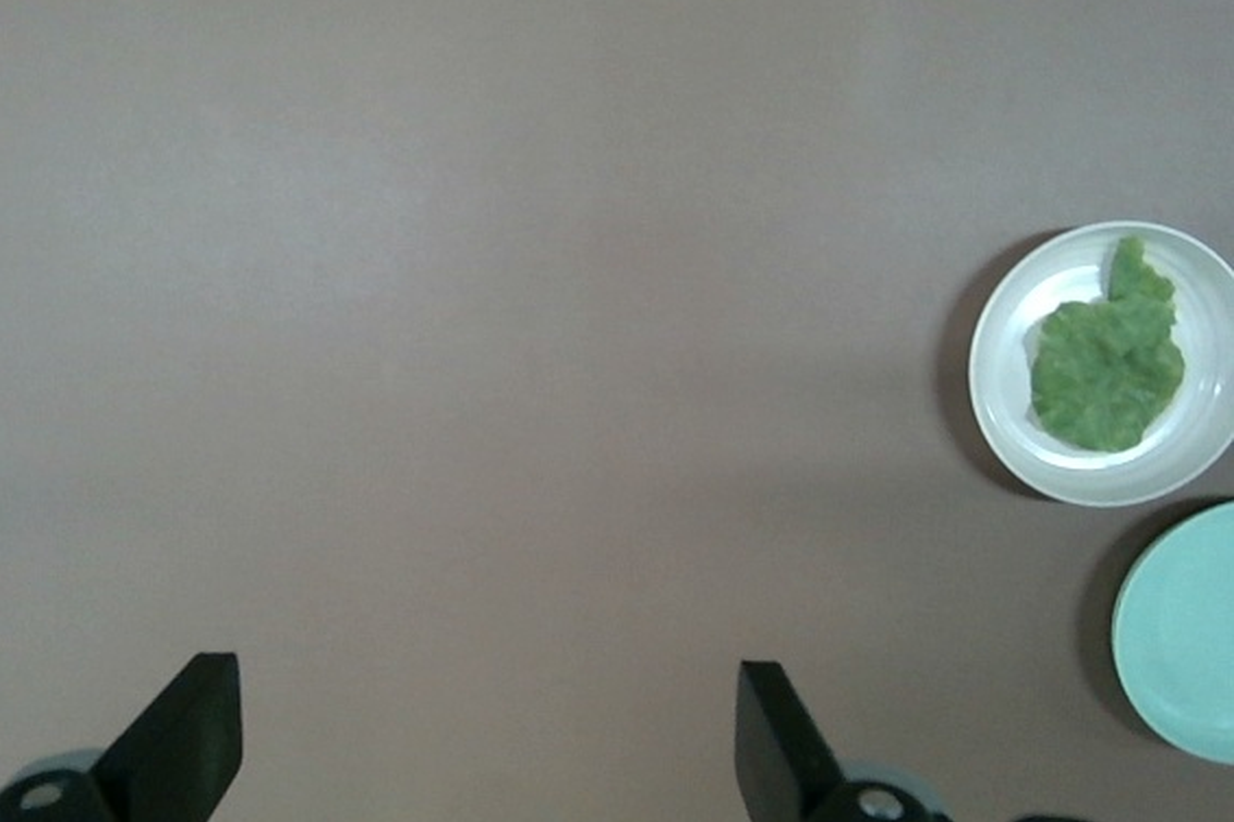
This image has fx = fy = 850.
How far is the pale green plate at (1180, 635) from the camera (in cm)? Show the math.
Actual size ≈ 16.2 cm
Edges: (1171, 528), (1171, 744)
Apparent size = 744 - 528 = 216 px
Depth = focal length · actual size / apparent size = 850 · 16.2 / 216 = 63.8 cm
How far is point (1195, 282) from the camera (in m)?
0.577
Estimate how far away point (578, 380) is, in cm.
62.2
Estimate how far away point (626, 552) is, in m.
0.635
